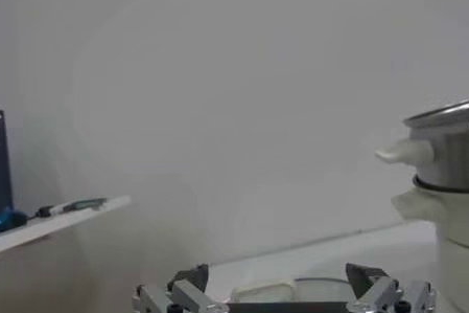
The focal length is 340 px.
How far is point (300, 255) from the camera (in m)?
0.705
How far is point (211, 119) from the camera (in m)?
0.750
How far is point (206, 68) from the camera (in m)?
0.734
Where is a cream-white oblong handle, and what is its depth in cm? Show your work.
Pixel: (411, 152)
Opposite edges: (375, 152), (434, 152)
Span in pixels = 434 - 375 = 59 px
Actual span ≈ 5.9 cm
Distance from the camera = focal length × actual span / span in pixels = 340 × 5.9 / 59 = 34.0 cm
